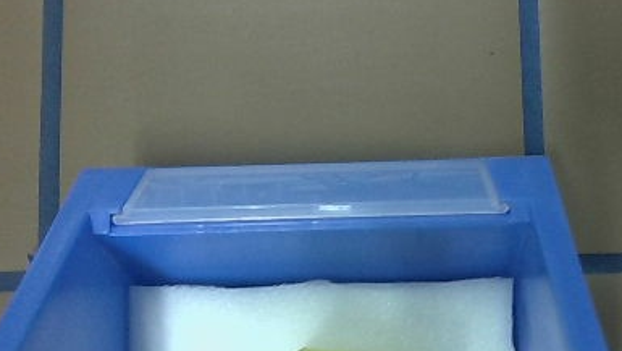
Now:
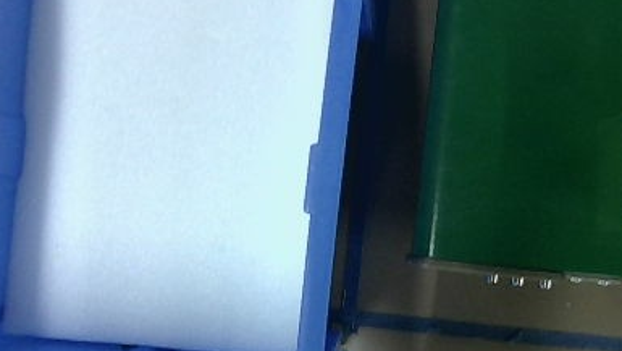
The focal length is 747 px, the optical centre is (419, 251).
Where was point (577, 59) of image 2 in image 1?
out of view
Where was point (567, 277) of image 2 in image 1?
out of view
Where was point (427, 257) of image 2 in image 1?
out of view
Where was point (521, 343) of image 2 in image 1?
out of view
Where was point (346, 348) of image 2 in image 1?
out of view
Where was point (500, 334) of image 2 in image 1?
out of view
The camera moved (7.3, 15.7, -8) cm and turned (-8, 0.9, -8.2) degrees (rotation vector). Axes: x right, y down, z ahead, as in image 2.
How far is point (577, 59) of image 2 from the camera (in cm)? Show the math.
Match in image 1: out of view, so can't triangulate
Estimated depth ~ 38.3 cm
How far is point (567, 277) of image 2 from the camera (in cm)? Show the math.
Match in image 1: out of view, so can't triangulate
Estimated depth ~ 39.3 cm
